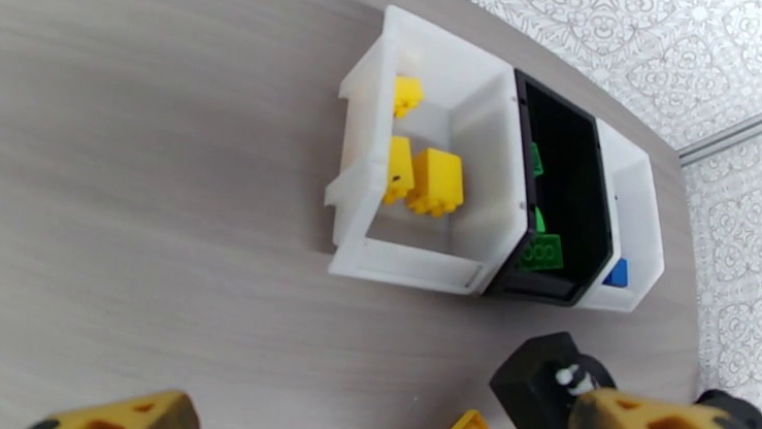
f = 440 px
> How far forward must the end effector still travel before its fingertips draw even with the white open-top plastic bin at pixel (466, 117)?
around 11.9 in
> How far does the hand have to reach forward to get level with the black open-top plastic bin at pixel (569, 188)?
around 11.8 in
> quick check: the white open-top plastic bin at pixel (466, 117) left or right of the tool tip
right
